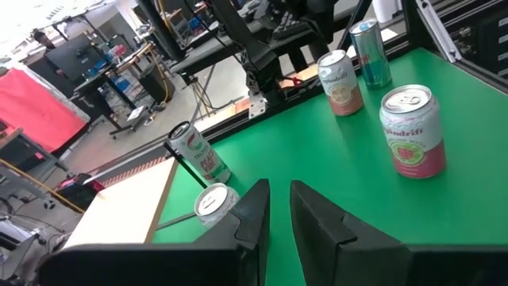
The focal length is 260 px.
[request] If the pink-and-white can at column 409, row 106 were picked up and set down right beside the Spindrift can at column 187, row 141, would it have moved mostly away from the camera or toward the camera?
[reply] away from the camera
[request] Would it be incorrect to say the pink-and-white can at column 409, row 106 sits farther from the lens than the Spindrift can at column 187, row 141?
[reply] yes
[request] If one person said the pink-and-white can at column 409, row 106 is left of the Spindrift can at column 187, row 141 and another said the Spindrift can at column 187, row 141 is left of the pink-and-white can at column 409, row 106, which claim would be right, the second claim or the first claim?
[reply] the second claim
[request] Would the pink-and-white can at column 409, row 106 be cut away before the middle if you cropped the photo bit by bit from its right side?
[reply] yes
